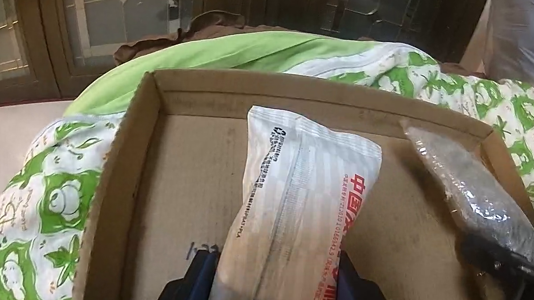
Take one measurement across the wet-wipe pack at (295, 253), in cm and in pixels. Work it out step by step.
Real span ≈ 4.4 cm
Opposite edges: (227, 237), (337, 264)
Span in the image = √((337 - 227)² + (264 - 237)²) = 113 px
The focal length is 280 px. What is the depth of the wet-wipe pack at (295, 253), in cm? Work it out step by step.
Distance from the camera = focal length × real span / span in the image = 280 × 4.4 / 113 = 10.9 cm
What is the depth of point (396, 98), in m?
0.176
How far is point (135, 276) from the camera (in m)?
0.120
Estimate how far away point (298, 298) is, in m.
0.097
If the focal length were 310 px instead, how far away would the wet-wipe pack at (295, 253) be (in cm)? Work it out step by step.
Distance from the camera = focal length × real span / span in the image = 310 × 4.4 / 113 = 12.1 cm
